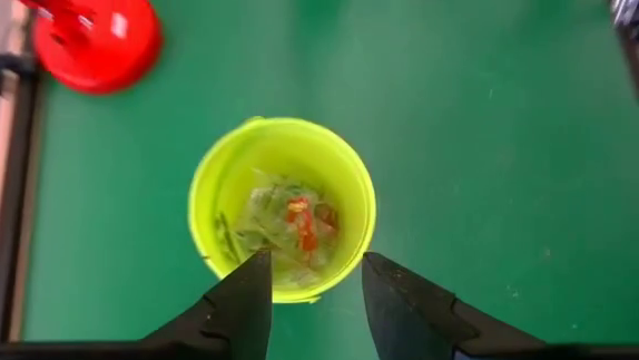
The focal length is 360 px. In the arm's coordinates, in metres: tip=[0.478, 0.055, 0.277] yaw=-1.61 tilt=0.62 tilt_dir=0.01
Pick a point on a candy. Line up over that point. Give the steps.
Candy: at (288, 223)
Spot straight below the gripper: (308, 289)
Error right in the picture ≈ -0.017 m
Error up in the picture ≈ 0.064 m
Picture right, in the arm's axes = (cos(yaw), sin(yaw)) = (cos(-1.61), sin(-1.61)) = (-0.039, -0.999)
Picture up, in the arm's axes = (-sin(yaw), cos(yaw)) = (0.999, -0.039)
Move = error right × picture right + error up × picture up = -0.017 × (-0.039, -0.999) + 0.064 × (0.999, -0.039) = (0.065, 0.014) m
Target = tip + move = (0.478, 0.055) + (0.065, 0.014) = (0.543, 0.069) m
Distance to move = √(0.065² + 0.014²) = 0.066 m
Already lined up (within 0.02 m)? 0.066 ≥ 0.02, so no
